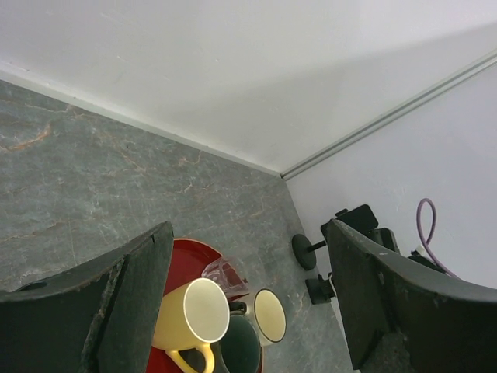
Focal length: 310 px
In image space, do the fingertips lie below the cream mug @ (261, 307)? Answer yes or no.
no
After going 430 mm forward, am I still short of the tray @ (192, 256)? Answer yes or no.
no
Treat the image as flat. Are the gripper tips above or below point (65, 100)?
below
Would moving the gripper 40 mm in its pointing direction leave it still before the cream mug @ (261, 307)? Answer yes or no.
yes
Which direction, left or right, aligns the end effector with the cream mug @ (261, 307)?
right
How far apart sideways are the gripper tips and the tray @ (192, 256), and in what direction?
109 mm to the left
